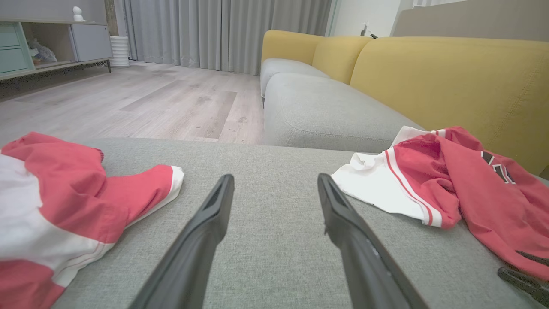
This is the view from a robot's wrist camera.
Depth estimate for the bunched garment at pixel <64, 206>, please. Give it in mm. 137 mm.
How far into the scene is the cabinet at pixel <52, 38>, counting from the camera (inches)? 66.9 in.
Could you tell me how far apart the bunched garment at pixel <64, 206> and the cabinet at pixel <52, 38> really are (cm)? 264.6 cm.
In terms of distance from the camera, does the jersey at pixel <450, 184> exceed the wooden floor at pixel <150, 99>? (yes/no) No.
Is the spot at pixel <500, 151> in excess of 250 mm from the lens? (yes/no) Yes.
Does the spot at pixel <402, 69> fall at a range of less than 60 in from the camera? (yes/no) Yes.
